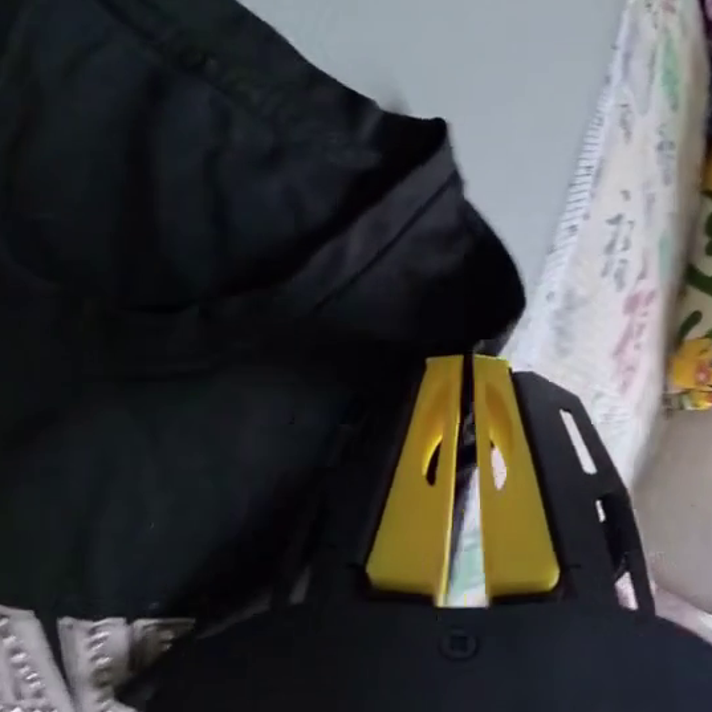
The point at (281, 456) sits 16.6 centimetres from the camera.
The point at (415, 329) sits 19.1 centimetres from the camera.
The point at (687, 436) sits 110.3 centimetres from the camera.
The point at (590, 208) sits 30.9 centimetres from the camera.
